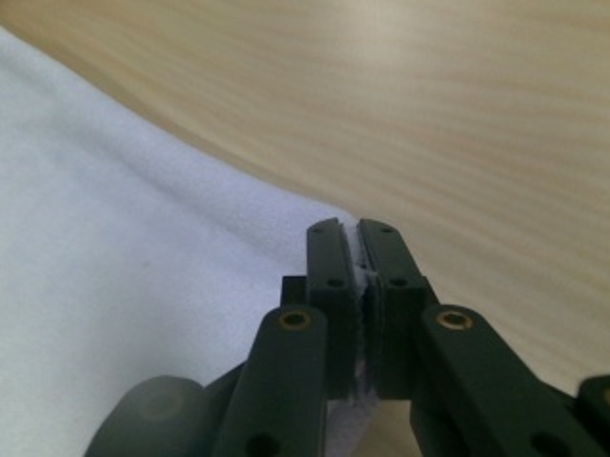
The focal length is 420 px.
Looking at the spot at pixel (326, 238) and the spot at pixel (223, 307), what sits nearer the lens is the spot at pixel (326, 238).
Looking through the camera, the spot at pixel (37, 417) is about 14 cm away.
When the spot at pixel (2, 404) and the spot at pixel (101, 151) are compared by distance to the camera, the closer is the spot at pixel (2, 404).
